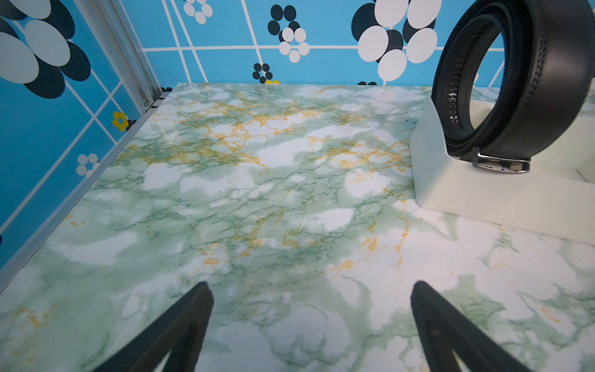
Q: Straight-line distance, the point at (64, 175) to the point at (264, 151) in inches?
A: Approx. 10.9 inches.
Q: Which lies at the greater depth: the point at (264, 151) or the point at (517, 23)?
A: The point at (264, 151).
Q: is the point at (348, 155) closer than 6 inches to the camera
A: No.
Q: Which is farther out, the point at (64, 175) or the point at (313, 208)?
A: The point at (64, 175).
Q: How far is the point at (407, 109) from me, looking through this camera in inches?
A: Approx. 14.8 inches.
